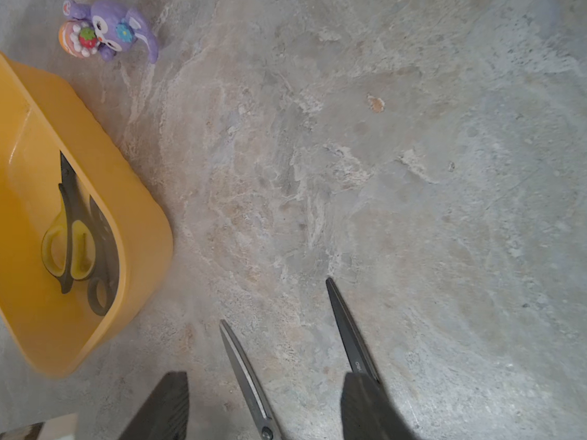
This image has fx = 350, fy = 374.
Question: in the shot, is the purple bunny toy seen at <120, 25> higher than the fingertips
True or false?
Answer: true

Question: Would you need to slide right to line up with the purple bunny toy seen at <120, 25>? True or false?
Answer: false

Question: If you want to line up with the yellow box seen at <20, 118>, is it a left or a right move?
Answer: left

